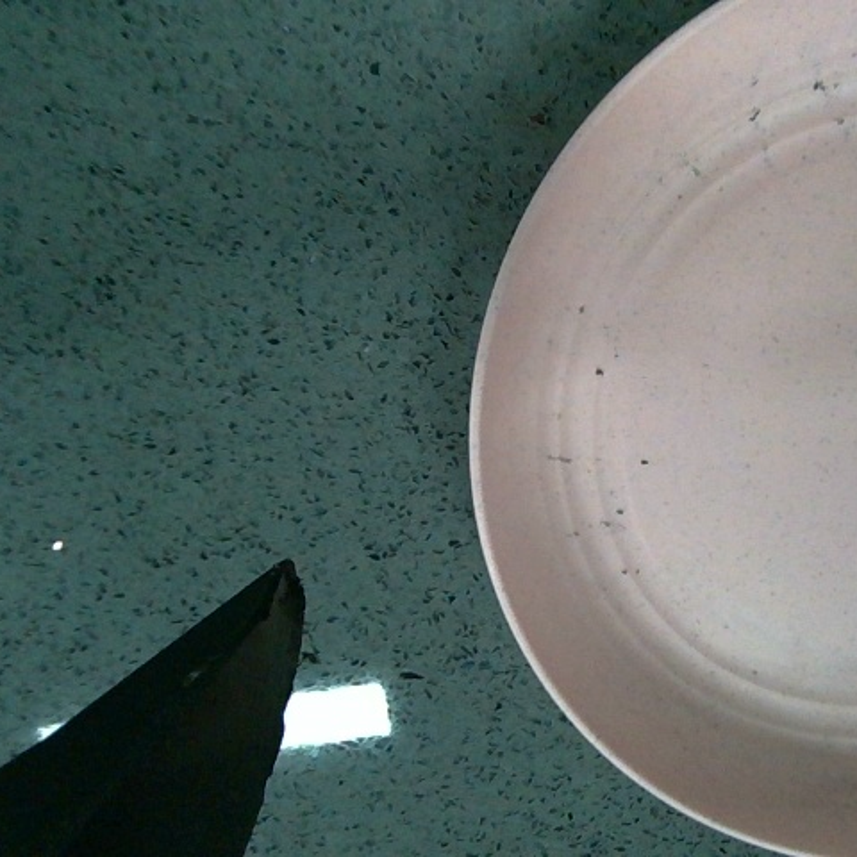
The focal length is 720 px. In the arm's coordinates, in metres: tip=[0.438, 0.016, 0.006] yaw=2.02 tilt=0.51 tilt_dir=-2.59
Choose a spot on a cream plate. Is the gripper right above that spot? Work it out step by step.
Cream plate: pixel (790, 352)
Going straight down, the gripper lands at: (577, 514)
Offset right in the image ≈ 0.055 m
Offset up in the image ≈ 0.042 m
Image right, in the arm's axes = (cos(yaw), sin(yaw)) = (cos(2.02), sin(2.02)) = (-0.434, 0.901)
Image up, in the arm's axes = (-sin(yaw), cos(yaw)) = (-0.901, -0.434)
Move = offset right · image right + offset up · image up = 0.055 · (-0.434, 0.901) + 0.042 · (-0.901, -0.434) = (-0.062, 0.031) m
New position = tip + move = (0.438, 0.016) + (-0.062, 0.031) = (0.376, 0.047) m
Length of the move = √((-0.062)² + 0.031²) = 0.069 m
Lined up (within 0.02 m)? 0.069 ≥ 0.02, so no
